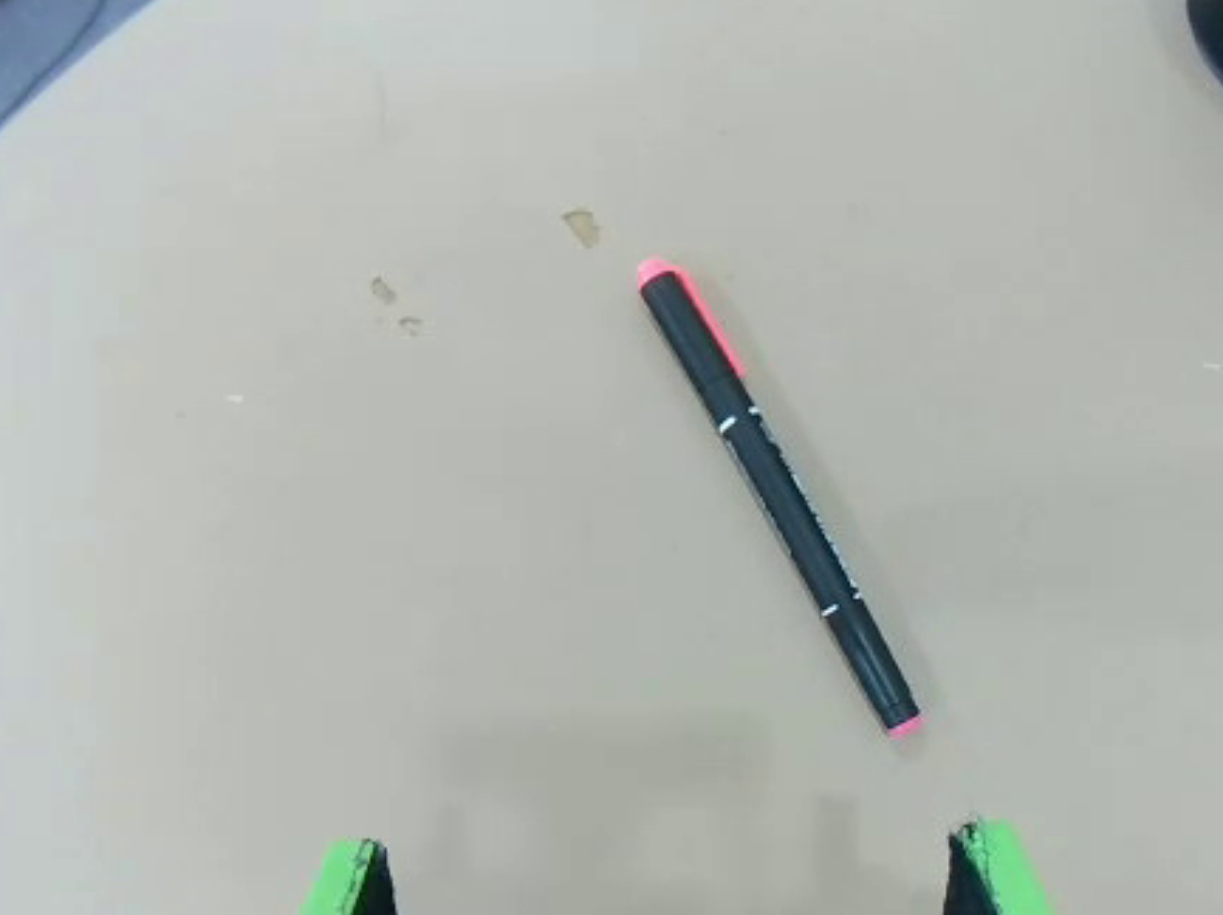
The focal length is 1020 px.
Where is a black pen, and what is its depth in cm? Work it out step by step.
Pixel: (778, 498)
Edge pixels: (651, 262), (912, 727)
Size in the image = sqrt((912 - 651)^2 + (727 - 262)^2) = 533 px
True size: about 13.6 cm
Depth = focal length * true size / size in the image = 1020 * 13.6 / 533 = 26.0 cm
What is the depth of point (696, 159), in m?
0.26
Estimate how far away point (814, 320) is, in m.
0.25
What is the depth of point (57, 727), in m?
0.28
